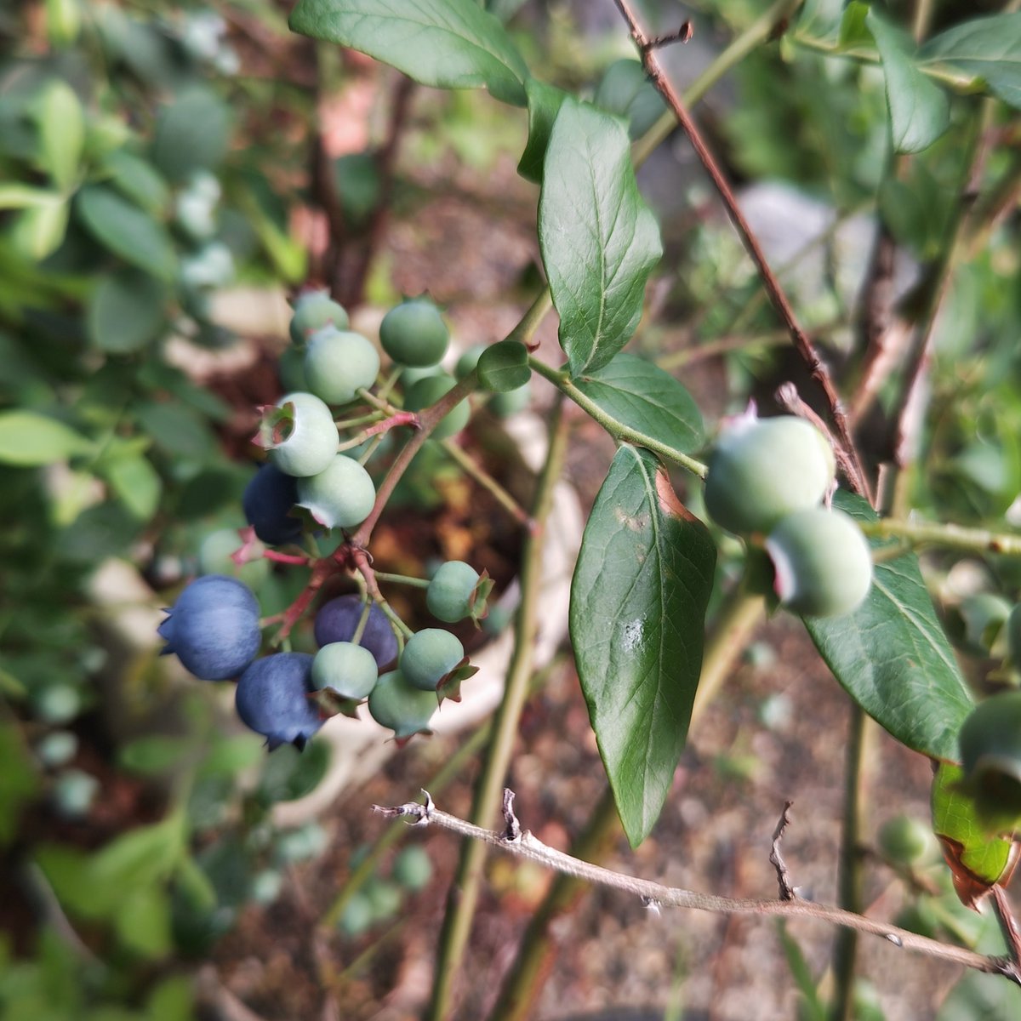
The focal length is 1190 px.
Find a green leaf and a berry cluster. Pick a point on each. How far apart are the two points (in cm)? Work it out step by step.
Green leaf: pixel (641, 630), depth ≈ 13.8 cm
Berry cluster: pixel (331, 504), depth ≈ 14.4 cm
Gap in the image plane ≈ 4.0 cm
Depth gap = 14.4 - 13.8 = 0.6 cm
Straight-line distance = sqrt(gap in the image plane^2 + depth gap^2) = sqrt(4.0^2 + 0.6^2) = 4.0 cm
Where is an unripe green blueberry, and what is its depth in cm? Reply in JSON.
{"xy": [766, 471], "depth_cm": 11.9}
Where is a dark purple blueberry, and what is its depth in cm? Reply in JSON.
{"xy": [213, 628], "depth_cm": 15.0}
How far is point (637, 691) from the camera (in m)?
0.136
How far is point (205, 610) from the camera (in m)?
0.151
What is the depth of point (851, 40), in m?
0.175
